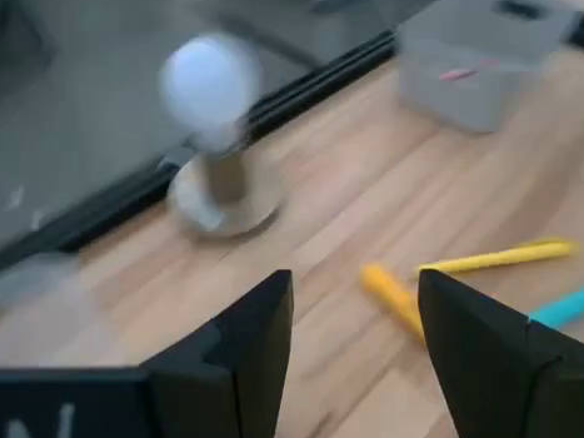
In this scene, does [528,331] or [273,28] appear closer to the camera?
[528,331]

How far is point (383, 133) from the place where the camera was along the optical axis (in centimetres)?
44.0

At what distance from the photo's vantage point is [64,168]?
1873 mm

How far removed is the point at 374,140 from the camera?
43.1cm

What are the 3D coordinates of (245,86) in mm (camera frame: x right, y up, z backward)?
(-31, 91, -282)

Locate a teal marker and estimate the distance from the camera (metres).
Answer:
(580, 298), 0.279 metres

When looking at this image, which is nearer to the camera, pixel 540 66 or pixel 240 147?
pixel 240 147

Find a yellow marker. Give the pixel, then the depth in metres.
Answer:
(500,255), 0.314 metres

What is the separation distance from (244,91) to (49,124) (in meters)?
2.182

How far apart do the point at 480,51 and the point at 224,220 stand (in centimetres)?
42.8

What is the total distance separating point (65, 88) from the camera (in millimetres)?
2287

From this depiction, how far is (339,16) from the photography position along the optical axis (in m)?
2.568

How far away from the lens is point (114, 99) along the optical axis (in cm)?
219.1

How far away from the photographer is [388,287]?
0.974 feet

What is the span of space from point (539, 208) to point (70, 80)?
8.451ft

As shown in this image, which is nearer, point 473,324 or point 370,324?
point 473,324

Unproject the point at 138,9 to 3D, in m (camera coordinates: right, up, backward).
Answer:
(-1.069, 1.462, -2.899)

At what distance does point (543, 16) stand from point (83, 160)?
189.2cm

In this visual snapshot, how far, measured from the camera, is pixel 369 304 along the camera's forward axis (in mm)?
306
